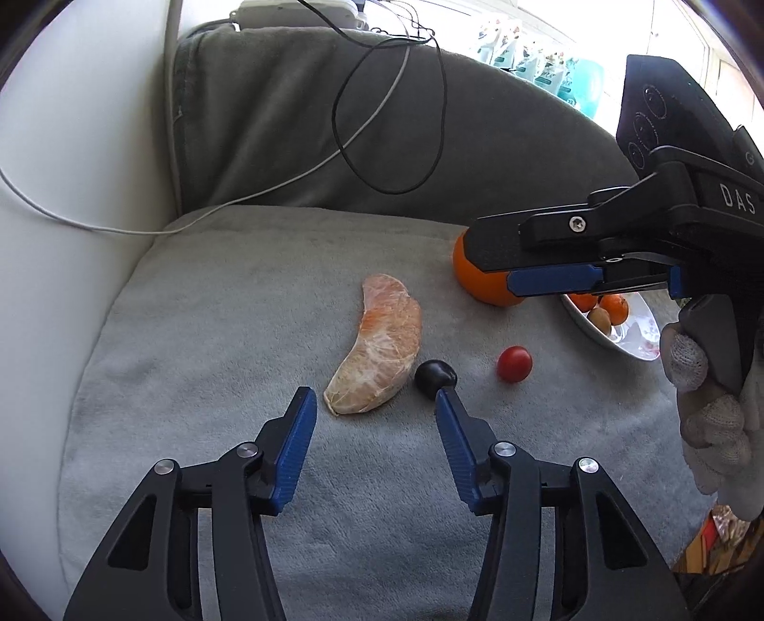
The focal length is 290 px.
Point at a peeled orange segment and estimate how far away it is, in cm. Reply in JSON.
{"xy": [375, 369], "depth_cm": 15.3}
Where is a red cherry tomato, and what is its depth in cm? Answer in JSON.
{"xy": [515, 363], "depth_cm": 17.2}
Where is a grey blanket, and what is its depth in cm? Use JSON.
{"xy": [239, 309], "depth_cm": 18.1}
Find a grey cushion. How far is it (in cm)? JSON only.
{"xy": [253, 93], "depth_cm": 19.2}
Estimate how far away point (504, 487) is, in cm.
6.3
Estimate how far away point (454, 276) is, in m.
0.24
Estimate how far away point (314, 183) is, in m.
0.28
